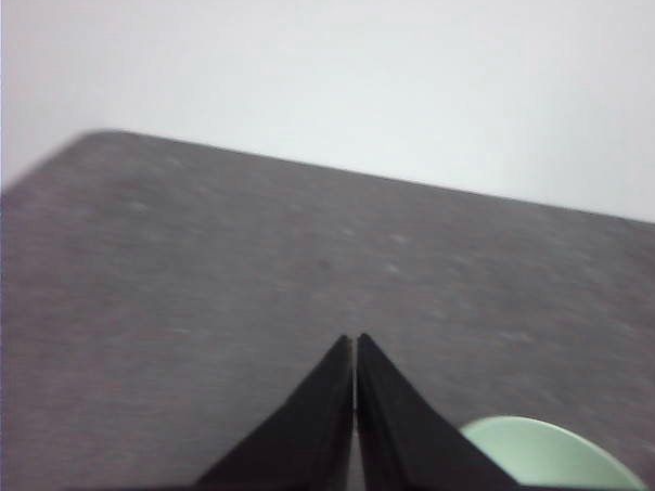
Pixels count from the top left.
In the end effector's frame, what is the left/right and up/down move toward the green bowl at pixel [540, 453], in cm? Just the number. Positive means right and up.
11.7, -17.1
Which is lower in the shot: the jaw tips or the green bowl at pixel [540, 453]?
The green bowl at pixel [540, 453]
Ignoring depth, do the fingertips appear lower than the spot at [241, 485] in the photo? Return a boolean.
False
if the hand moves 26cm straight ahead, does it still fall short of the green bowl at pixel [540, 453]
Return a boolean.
False
